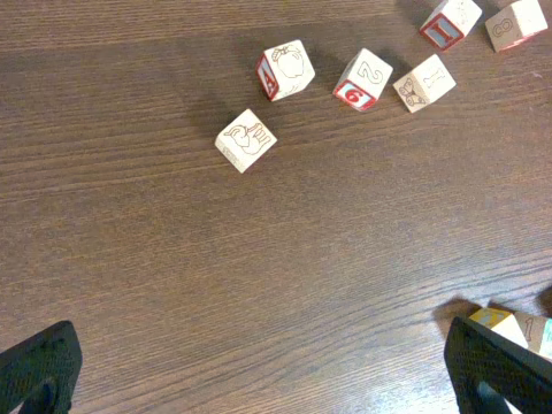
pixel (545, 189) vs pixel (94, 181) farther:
pixel (545, 189)
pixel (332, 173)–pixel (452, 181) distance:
11.4 cm
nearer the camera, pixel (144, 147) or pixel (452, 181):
pixel (144, 147)
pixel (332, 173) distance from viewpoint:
30.8 cm
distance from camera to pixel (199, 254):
27.6 cm
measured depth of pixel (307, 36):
31.5 cm
